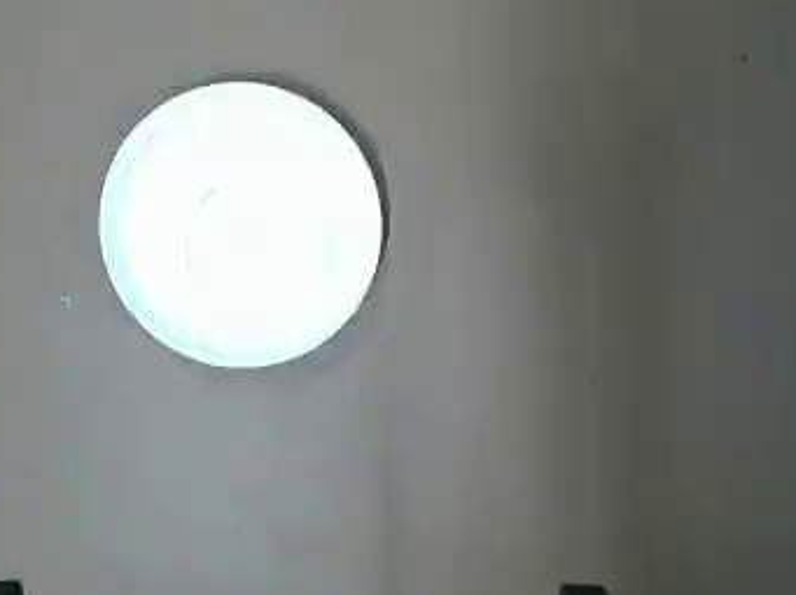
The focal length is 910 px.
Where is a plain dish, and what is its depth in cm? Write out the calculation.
Pixel: (246, 225)
Edge pixels: (99, 224), (386, 224)
Span in the image = 386 - 99 = 287 px
Physical span ≈ 18.8 cm
Depth = focal length · physical span / span in the image = 910 · 18.8 / 287 = 59.6 cm
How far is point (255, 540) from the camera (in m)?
0.63
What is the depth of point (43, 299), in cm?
61.7
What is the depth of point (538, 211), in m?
0.59
